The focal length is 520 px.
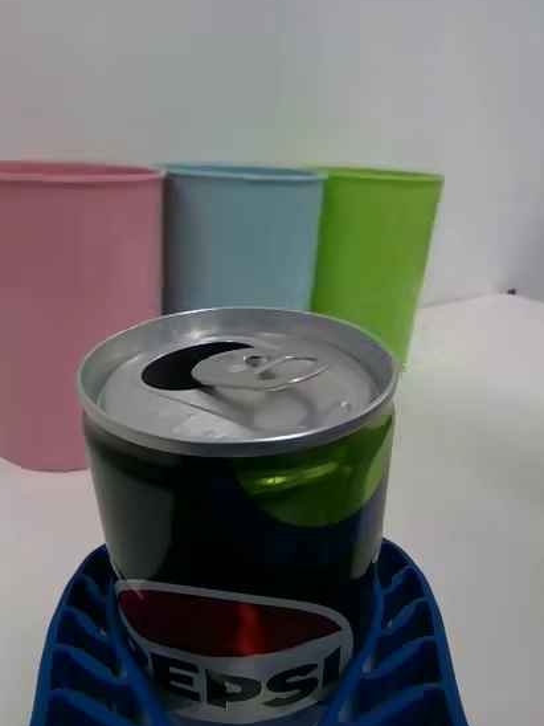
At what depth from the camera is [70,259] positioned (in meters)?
0.34

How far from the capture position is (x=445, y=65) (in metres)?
0.71

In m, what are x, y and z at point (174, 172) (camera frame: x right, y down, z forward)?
(-0.080, -0.155, 0.424)

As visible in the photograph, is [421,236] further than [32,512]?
Yes

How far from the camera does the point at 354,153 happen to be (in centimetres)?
67.2

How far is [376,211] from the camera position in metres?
0.52

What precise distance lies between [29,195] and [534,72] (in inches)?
32.28

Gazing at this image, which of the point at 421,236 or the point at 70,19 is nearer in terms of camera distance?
the point at 70,19

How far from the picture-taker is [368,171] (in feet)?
2.13

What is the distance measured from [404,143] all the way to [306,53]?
20.2 centimetres

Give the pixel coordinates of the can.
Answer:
[241, 533]

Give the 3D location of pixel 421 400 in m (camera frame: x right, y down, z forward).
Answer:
(0.162, 0.041, 0.569)

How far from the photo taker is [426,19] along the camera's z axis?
660mm

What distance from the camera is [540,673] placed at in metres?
0.28

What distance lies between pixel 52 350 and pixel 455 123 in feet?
2.19

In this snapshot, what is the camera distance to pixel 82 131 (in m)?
0.48

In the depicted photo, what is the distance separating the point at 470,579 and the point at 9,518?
12.27 inches

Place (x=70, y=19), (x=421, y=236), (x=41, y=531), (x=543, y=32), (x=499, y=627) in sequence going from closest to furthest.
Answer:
(x=499, y=627) < (x=41, y=531) < (x=70, y=19) < (x=421, y=236) < (x=543, y=32)
